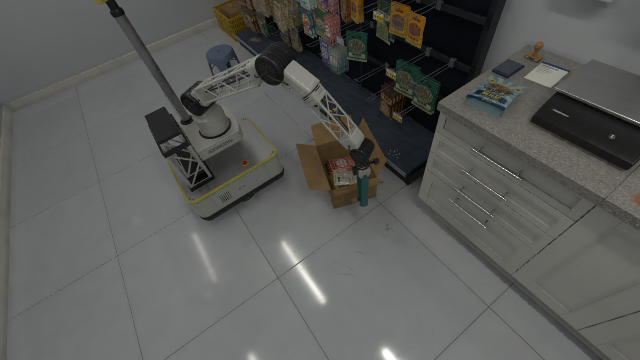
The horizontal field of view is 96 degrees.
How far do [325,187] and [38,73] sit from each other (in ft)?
11.800

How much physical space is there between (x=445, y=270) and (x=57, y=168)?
320.9cm

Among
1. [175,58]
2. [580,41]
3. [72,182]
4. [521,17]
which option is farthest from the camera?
[175,58]

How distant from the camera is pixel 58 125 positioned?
2929 millimetres

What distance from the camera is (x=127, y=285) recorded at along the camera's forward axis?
1788mm

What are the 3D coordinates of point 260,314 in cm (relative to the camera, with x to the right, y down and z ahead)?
(-32.8, 74.2, 158.6)

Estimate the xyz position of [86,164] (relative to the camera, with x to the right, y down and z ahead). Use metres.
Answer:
(-2.043, -0.136, 2.516)

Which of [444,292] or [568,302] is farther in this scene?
[444,292]

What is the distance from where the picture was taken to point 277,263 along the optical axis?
68.92 inches

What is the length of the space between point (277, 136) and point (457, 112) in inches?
62.61

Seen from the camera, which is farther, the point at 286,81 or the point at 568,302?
the point at 568,302

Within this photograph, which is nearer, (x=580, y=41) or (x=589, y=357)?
(x=580, y=41)

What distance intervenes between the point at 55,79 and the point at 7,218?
72.59 inches

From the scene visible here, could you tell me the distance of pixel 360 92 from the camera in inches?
94.69

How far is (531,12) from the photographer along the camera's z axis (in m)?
1.229

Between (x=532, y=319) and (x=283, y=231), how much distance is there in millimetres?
1406

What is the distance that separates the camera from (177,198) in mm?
2155

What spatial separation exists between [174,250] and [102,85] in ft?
8.506

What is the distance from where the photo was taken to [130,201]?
219.6 cm

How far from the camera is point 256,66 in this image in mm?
1118

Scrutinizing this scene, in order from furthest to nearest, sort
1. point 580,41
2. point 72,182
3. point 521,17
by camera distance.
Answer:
1. point 72,182
2. point 521,17
3. point 580,41

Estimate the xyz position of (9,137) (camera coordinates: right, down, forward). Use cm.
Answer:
(-308.7, -42.3, 285.9)

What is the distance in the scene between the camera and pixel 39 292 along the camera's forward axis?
183.8cm
